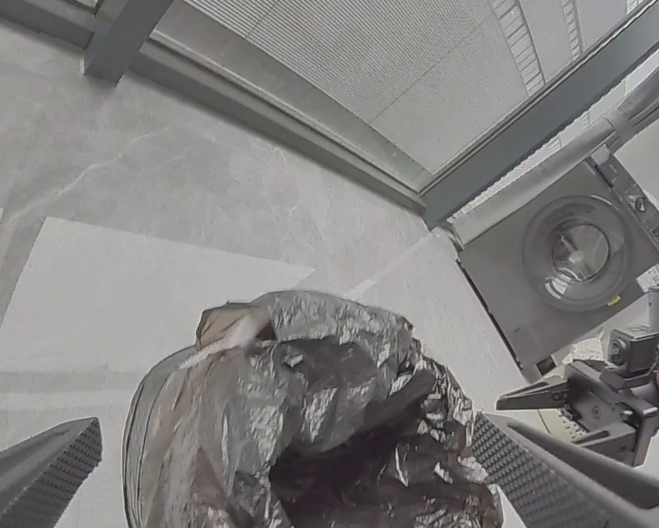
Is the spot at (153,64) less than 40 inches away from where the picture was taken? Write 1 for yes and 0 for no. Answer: 1
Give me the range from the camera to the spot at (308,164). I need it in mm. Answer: about 1072 millimeters
